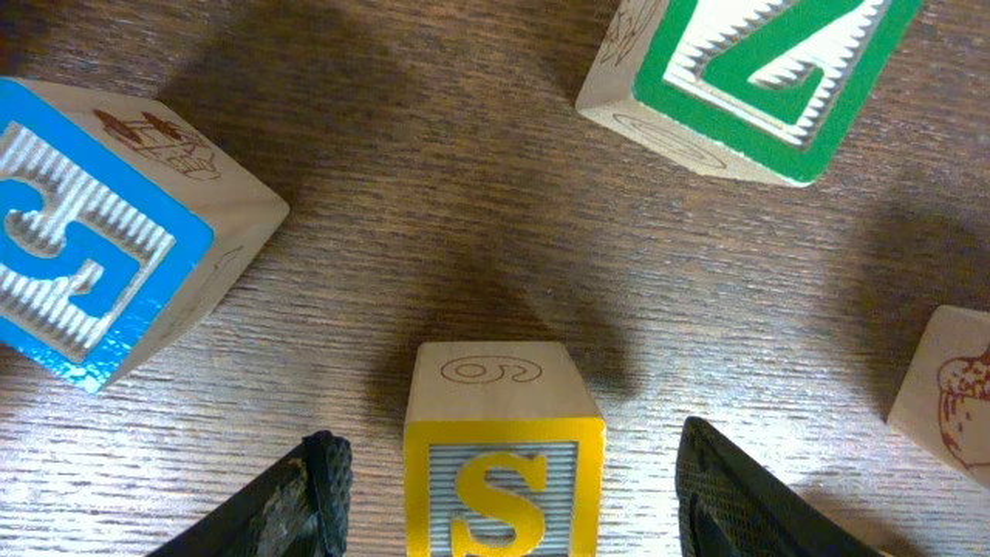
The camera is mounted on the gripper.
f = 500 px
If the wooden cube near column 939, row 415 shifted slightly left in the frame, would the horizontal distance between the wooden cube near column 939, row 415 and the block near column 503, row 416 shrink?
Yes.
If someone blew on the wooden cube near column 939, row 415 from the side facing the middle of the photo, which way would it drift in the image, left or right?
Right.
